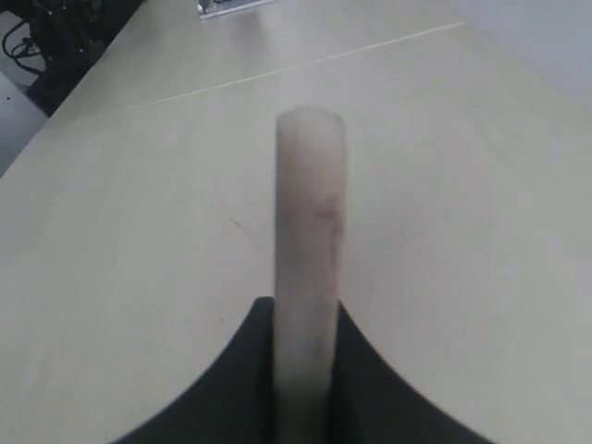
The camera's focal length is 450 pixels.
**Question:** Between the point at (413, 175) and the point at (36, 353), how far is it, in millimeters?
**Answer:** Straight line: 351 mm.

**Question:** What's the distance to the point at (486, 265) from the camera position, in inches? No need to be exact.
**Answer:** It's 13 in away.

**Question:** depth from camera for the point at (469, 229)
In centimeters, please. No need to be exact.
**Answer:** I'd say 36 cm.

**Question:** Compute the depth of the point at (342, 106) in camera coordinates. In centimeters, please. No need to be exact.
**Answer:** Somewhere near 57 cm.

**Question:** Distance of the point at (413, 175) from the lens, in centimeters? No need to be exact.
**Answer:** It's about 43 cm away.

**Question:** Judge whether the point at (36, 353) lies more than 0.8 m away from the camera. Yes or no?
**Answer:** no

